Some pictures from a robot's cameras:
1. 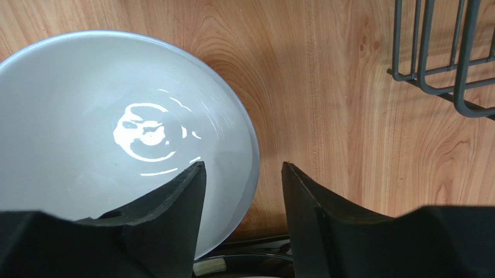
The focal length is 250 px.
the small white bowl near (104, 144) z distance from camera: 0.153 m
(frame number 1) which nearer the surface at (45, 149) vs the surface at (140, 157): the surface at (45, 149)
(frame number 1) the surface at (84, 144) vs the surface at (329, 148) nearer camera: the surface at (84, 144)
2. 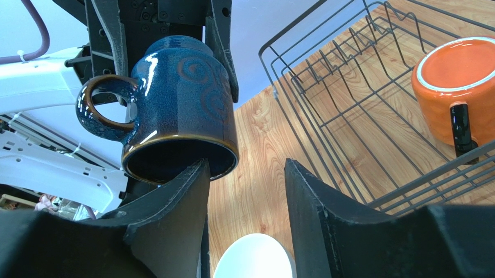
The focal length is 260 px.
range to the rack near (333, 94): 0.502 m
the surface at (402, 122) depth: 0.380 m
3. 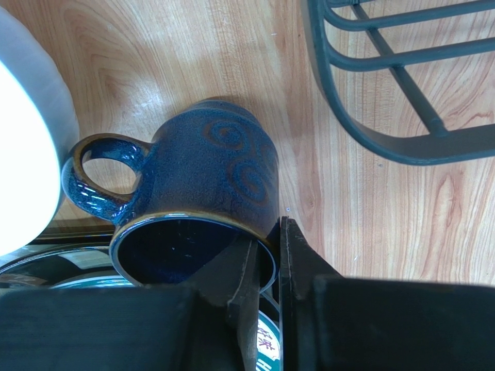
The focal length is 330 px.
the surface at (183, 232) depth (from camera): 0.149 m
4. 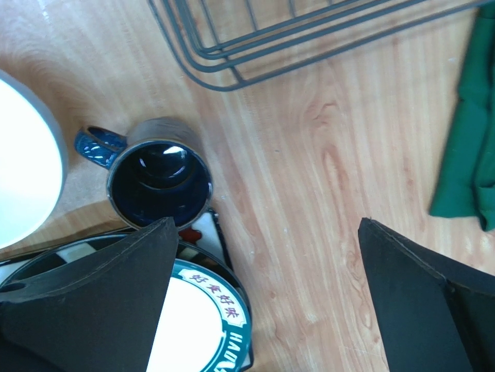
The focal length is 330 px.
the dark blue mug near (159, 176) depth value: 0.261 m
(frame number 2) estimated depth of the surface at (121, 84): 0.140 m
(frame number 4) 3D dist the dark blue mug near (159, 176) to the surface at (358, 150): 0.188 m
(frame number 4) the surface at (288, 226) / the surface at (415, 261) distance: 0.250 m
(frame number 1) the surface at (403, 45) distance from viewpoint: 0.179 m
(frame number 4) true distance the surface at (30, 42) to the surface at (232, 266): 0.247 m
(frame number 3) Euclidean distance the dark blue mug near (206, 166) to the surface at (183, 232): 0.044 m
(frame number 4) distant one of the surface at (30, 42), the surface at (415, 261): the surface at (30, 42)
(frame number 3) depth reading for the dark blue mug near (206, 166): 0.118 m
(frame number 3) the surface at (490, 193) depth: 0.217 m
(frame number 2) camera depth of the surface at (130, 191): 0.455 m
